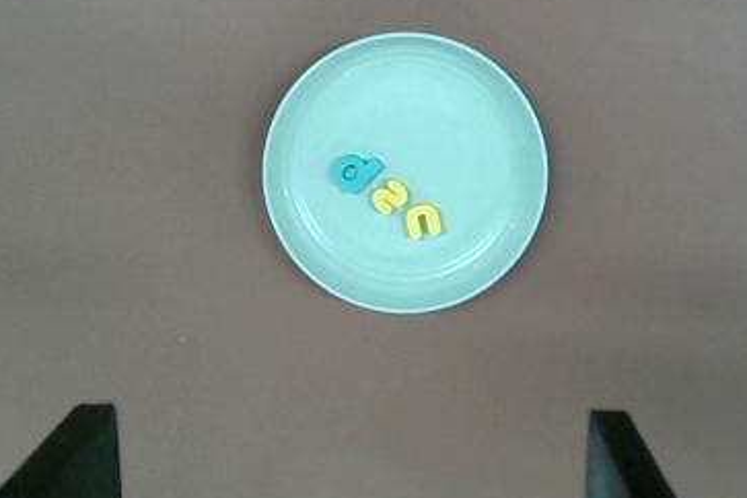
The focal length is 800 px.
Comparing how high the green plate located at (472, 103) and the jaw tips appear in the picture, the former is higher.
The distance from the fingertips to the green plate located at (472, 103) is 41.3 centimetres.
